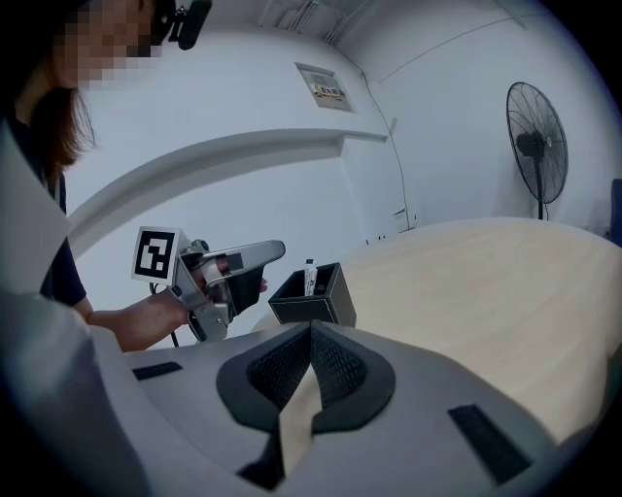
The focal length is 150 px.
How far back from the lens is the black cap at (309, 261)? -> Depth: 236 mm.
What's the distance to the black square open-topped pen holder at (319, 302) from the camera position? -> Estimated at 162 mm.
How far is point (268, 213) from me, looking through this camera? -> Roughly 828 mm.
